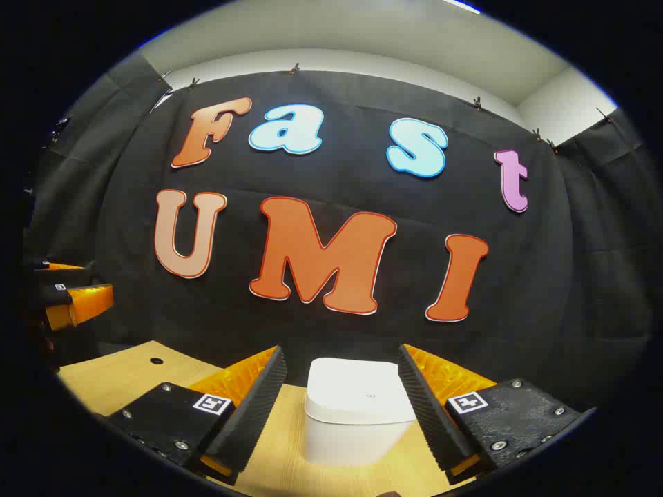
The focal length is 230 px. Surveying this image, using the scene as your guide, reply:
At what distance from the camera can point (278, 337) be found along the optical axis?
0.58 meters

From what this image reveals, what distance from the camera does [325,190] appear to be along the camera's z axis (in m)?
0.57

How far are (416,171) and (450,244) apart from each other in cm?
26.0

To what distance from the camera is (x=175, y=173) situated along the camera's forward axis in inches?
22.90

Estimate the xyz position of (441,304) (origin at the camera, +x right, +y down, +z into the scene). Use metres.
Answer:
(0.316, 0.183, 0.562)

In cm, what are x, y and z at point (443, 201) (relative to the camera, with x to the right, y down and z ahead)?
(32.1, -15.8, 57.0)

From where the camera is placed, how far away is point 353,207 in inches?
22.52

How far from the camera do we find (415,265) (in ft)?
1.86

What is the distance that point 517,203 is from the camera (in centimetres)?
56.0

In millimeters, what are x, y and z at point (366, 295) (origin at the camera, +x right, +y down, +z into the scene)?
(92, 141, 566)

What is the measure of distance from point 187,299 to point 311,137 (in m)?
0.69

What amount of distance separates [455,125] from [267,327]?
0.99 meters

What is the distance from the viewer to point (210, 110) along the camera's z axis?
58.6 cm

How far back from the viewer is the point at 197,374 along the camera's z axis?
1.740 feet

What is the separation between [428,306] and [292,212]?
478 mm

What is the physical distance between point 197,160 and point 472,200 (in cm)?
89.5

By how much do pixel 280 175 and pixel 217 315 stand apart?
0.51 metres

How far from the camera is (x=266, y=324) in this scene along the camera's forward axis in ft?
1.91
